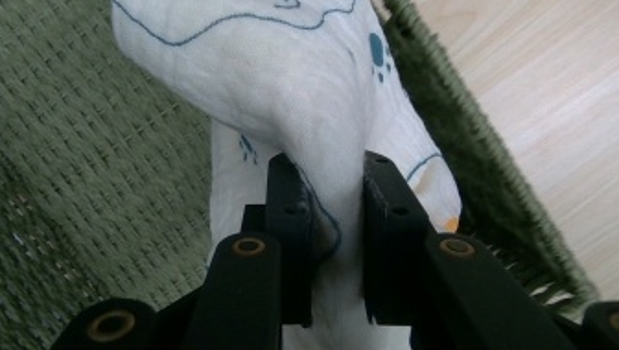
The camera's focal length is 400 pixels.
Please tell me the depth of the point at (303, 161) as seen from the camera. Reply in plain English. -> 91 millimeters, roughly.
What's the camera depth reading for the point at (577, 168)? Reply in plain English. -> Roughly 286 millimeters from the viewpoint.
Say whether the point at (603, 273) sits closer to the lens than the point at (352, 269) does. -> No.
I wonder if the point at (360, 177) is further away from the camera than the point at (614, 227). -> No.
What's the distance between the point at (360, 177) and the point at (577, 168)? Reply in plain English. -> Approximately 260 millimeters.
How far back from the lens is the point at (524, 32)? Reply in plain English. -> Approximately 270 millimeters.
